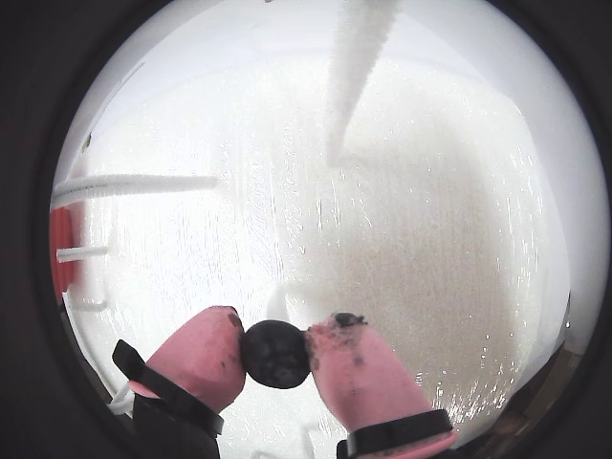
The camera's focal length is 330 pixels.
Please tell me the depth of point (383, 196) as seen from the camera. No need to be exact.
The camera is 6 inches from point (383, 196).
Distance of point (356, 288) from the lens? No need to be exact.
Depth: 6 inches.
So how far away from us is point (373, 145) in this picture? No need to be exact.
Depth: 6 inches.
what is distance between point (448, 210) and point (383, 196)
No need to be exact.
About 1 inch apart.
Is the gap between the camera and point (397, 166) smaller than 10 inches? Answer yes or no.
Yes.
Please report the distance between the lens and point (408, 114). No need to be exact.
It's 6 inches away.
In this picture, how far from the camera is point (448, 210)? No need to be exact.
6 inches or so.
